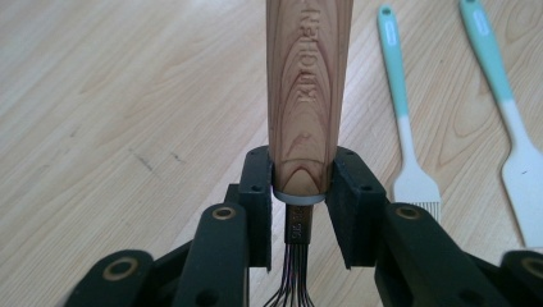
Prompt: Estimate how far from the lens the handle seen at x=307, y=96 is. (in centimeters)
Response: About 8.1 centimeters.

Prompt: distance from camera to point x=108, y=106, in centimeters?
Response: About 24.6 centimeters.

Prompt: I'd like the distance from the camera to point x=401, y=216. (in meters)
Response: About 0.070 meters.

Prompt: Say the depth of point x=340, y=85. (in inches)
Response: About 3.2 inches.

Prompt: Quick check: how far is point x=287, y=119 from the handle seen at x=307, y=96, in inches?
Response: About 0.4 inches.

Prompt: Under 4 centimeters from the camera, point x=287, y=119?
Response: No.

